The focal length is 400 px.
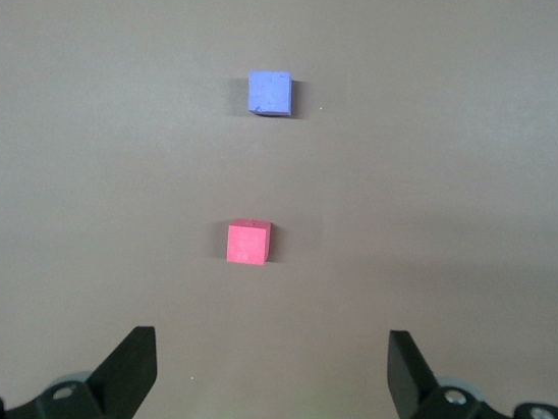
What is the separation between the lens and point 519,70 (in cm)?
60.3

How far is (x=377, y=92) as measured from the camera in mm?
629

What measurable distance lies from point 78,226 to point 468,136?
0.683m

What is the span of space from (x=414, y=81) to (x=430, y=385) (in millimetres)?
594

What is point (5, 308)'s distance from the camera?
0.744 m

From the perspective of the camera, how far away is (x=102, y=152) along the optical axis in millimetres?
685

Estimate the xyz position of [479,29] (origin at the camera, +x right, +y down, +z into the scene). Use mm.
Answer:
(316, -285, 600)

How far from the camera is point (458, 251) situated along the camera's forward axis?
654 millimetres

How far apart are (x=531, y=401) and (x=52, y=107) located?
3.208ft

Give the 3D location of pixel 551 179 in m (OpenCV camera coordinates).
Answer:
(0.448, -0.049, 0.623)

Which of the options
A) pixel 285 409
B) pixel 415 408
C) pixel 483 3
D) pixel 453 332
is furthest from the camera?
pixel 285 409

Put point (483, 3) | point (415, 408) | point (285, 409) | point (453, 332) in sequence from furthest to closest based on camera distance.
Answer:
point (285, 409)
point (453, 332)
point (483, 3)
point (415, 408)

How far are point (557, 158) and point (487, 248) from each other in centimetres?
18.3

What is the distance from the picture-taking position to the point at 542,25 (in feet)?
1.938

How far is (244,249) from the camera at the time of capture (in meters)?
0.629

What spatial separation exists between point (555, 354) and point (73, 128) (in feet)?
3.013

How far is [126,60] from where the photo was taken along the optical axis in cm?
65.8

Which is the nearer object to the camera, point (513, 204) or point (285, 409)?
point (513, 204)

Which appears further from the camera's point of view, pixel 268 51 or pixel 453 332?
pixel 453 332

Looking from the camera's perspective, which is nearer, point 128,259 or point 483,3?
point 483,3

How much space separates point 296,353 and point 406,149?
40.3cm

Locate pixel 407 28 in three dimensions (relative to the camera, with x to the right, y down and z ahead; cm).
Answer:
(20.5, -28.8, 61.0)

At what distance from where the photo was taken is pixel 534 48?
1.957 ft
